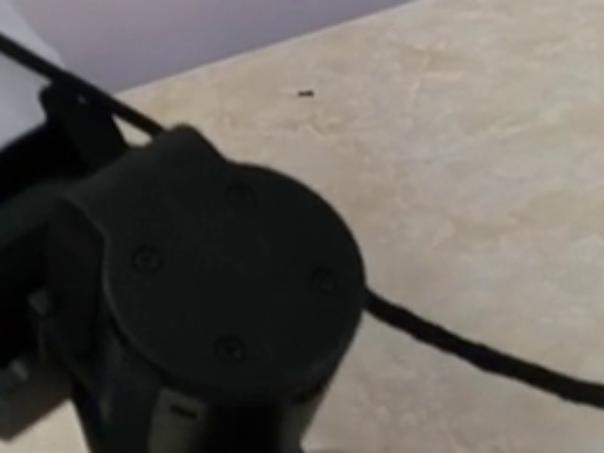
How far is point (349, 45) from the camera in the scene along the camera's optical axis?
30.04 inches

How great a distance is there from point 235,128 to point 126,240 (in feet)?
1.496

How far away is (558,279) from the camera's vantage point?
0.513 meters

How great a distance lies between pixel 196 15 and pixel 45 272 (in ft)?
1.742

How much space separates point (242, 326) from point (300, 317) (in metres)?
0.012

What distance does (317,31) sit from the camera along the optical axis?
0.791 m

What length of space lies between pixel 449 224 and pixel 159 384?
34.6 cm

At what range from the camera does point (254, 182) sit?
26.2 cm

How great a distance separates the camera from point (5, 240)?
12.30 inches

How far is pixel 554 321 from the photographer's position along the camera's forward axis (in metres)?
0.489

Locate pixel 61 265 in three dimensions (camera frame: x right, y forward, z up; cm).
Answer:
(-5.7, 27.6, -0.9)

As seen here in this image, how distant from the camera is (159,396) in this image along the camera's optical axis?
0.239m

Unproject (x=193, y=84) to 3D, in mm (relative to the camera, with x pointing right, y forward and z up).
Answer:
(-70, 766, 92)

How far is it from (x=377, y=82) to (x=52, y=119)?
0.405m

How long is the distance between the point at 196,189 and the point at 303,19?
603 millimetres

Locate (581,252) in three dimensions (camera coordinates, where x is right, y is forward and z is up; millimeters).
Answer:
(125, 525, -11)

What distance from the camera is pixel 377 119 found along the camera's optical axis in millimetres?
668

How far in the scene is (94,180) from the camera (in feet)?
0.844
